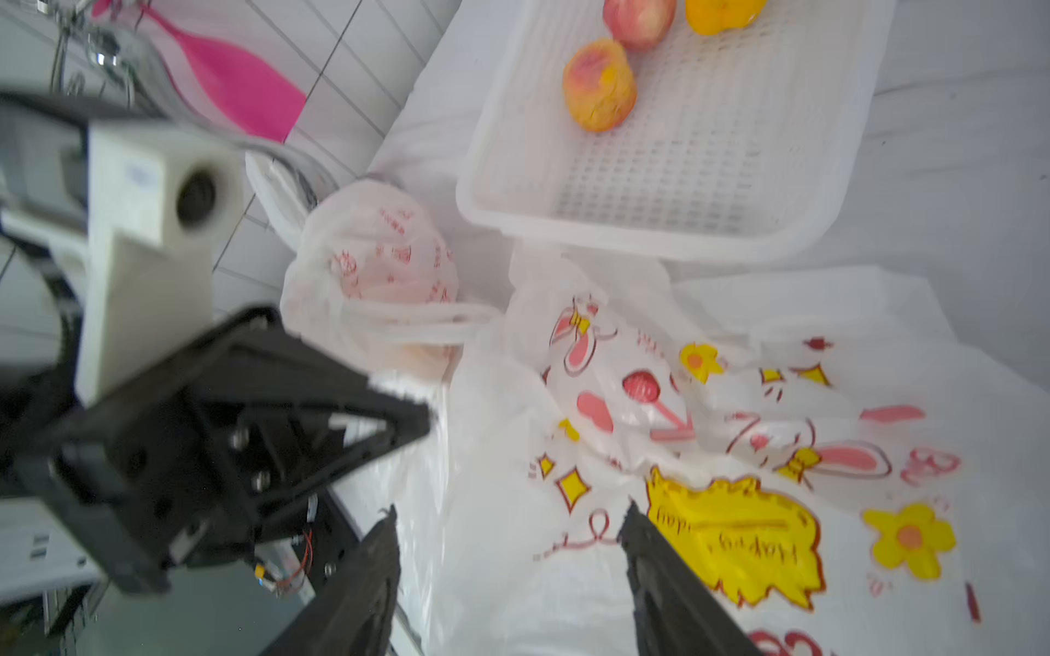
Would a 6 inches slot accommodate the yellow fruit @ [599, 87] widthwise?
yes
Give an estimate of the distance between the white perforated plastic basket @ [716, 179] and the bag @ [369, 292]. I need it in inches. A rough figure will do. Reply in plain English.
~13 inches
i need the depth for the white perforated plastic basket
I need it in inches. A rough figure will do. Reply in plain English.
Roughly 13 inches from the viewpoint.
